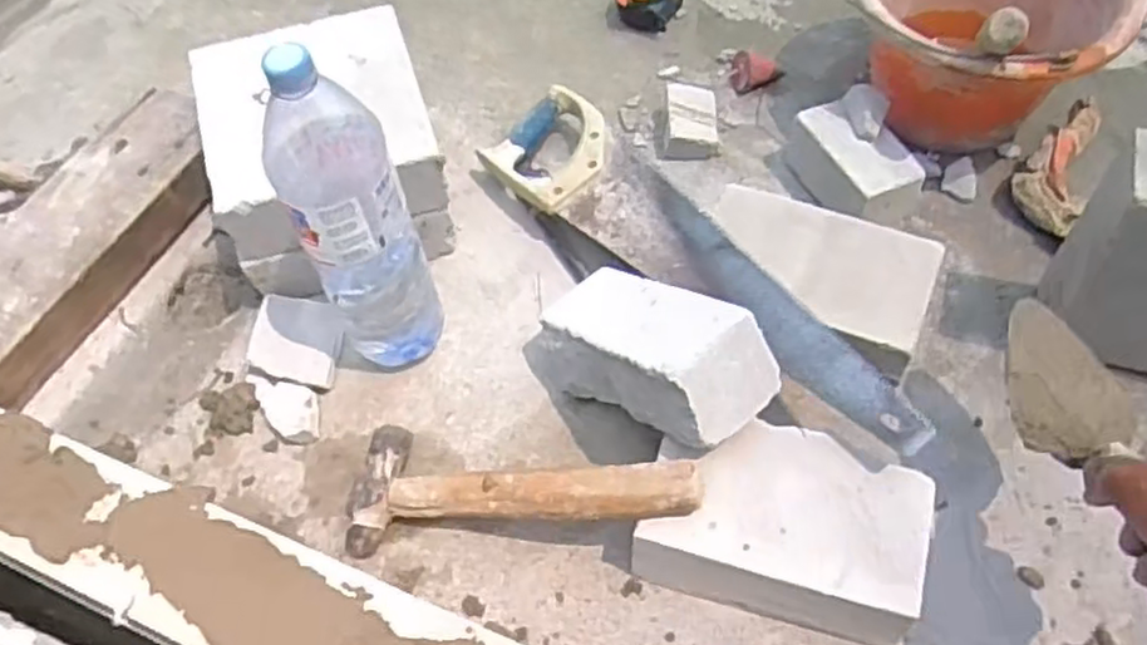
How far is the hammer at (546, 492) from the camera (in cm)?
67.6
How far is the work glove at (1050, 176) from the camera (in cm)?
86.4
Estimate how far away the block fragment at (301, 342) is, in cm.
81.7
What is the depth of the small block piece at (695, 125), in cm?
93.3
